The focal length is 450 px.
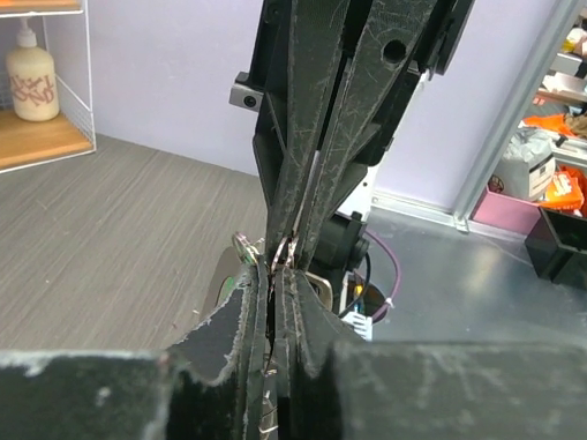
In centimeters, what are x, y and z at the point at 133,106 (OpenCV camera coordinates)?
(-30.4, -21.4, 85.1)

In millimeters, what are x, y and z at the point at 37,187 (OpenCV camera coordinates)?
(-404, -51, 700)

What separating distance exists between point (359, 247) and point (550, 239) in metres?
0.41

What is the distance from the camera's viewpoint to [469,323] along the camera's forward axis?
2.167 feet

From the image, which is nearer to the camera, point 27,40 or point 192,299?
point 192,299

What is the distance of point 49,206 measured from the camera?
2.208 ft

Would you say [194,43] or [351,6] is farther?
[194,43]

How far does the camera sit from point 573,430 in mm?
32

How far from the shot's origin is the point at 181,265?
2.088ft

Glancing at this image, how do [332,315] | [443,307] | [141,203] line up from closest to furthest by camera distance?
1. [332,315]
2. [443,307]
3. [141,203]

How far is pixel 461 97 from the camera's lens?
0.76m

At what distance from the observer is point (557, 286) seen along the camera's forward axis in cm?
77.1

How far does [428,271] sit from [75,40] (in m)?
0.73

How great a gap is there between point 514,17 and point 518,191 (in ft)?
0.99

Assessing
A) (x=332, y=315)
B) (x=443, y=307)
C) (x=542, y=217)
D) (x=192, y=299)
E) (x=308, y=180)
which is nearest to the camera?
(x=332, y=315)

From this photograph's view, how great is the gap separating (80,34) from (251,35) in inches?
12.28

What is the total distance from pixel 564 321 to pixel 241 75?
2.304 feet

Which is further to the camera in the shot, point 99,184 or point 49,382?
point 99,184

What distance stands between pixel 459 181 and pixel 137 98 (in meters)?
0.62

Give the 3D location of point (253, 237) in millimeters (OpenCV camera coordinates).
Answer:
(-64, 28, 718)

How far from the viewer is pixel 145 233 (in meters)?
0.67

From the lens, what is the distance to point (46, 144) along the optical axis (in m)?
0.78

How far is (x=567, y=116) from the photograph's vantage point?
1.60 meters
